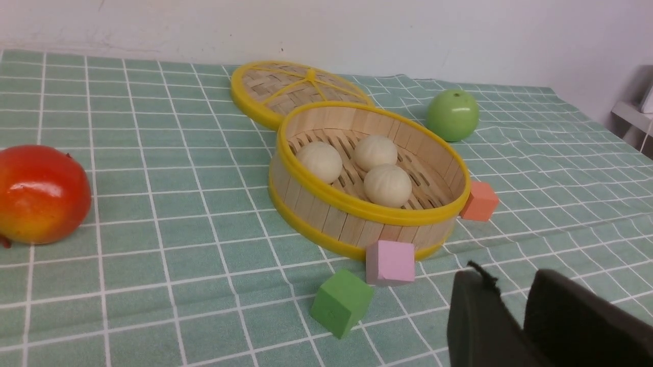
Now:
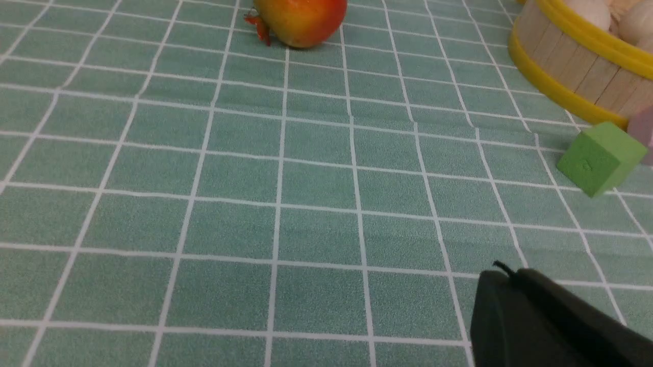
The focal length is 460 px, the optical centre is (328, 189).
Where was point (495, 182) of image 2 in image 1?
[255, 353]
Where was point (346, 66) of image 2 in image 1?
[101, 251]
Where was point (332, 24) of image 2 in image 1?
[77, 217]
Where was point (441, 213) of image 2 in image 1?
out of view
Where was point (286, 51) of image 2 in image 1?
[31, 249]
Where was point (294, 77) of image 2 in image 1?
[39, 282]
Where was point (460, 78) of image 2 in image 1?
[223, 235]
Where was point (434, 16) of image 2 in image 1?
[196, 166]
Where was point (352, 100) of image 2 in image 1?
[107, 294]
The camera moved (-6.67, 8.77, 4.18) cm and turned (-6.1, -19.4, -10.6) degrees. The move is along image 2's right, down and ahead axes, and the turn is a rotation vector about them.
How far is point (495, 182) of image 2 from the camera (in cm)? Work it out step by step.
Same point in image 1: (255, 353)
Lens distortion: small
With the camera's turn undone = (255, 353) rotated by (6.1, 19.4, 10.6) degrees = (388, 297)
Shift in y = 297 − 182 = 115 px
Pixels from centre = 297 − 189 = 108 px
Depth = (focal length × move down − pixels from centre × move ahead) / shift = (460 × 8.77 − 108 × 4.18) / 115 = (4034.2 − 451.44) / 115 = 3582.76 / 115 = 31.2 cm
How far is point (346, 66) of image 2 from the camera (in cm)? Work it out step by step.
Same point in image 1: (101, 251)
Lens distortion: small
With the camera's turn undone = (101, 251) rotated by (6.1, 19.4, 10.6) degrees = (270, 173)
Shift in y = 173 − 66 = 107 px
Pixels from centre = 173 − 189 = -16 px
Depth = (focal length × move down − pixels from centre × move ahead) / shift = (460 × 8.77 − (-16) × 4.18) / 107 = (4034.2 − (-66.88)) / 107 = 4101.08 / 107 = 38.3 cm
